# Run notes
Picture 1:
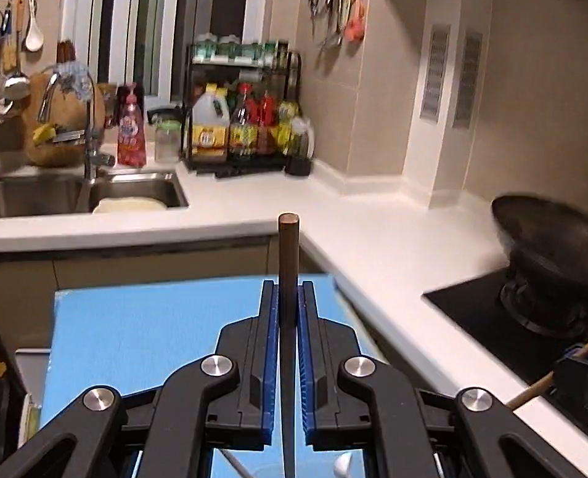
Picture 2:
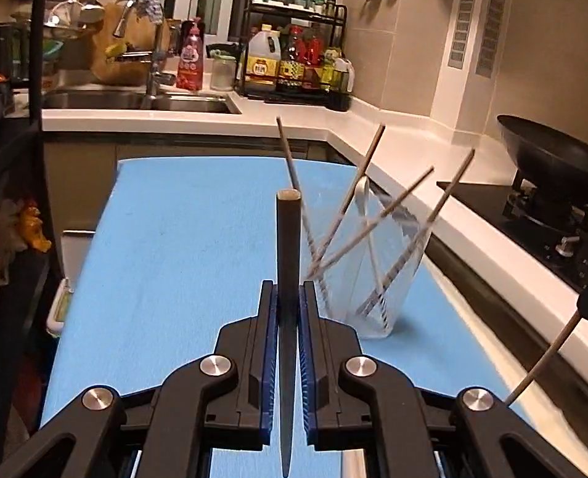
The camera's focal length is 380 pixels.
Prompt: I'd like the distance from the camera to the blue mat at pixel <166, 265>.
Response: 47.7 cm from the camera.

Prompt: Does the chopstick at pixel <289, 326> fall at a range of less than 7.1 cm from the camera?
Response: No.

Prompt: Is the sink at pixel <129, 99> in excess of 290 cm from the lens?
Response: No.

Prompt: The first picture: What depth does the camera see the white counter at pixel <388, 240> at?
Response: The camera is 88.4 cm from the white counter at pixel <388, 240>.

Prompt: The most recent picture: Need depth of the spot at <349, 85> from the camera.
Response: I'd estimate 127.0 cm.

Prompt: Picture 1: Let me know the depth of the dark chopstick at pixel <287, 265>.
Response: It's about 11.1 cm away.

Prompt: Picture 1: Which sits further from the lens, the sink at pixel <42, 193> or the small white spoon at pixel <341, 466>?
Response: It's the sink.

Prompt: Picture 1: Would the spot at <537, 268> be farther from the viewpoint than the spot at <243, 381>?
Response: Yes.

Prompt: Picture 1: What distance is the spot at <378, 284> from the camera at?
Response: About 70.3 cm.

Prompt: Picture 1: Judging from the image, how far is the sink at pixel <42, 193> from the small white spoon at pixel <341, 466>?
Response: That's roughly 116.5 cm.

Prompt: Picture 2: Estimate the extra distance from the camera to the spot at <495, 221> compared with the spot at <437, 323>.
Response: I'd say 17.3 cm.

